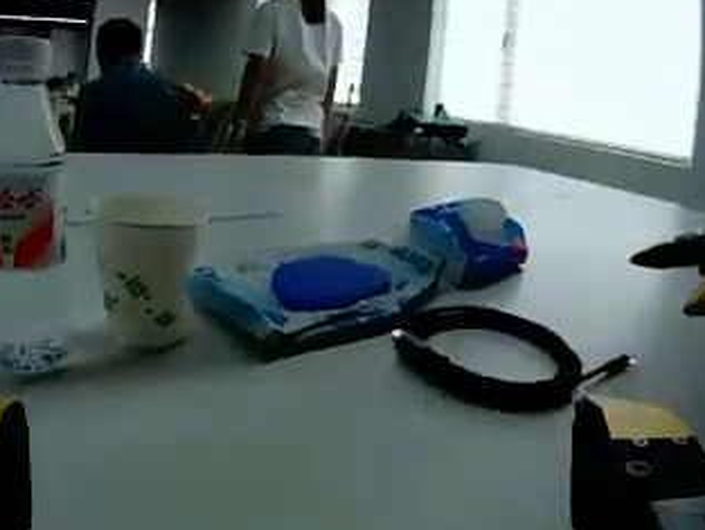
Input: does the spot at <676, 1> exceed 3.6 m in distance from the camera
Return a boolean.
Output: false
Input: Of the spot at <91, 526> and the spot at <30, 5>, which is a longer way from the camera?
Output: That's the spot at <30, 5>.
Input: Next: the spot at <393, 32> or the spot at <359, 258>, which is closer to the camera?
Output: The spot at <359, 258> sits closer.
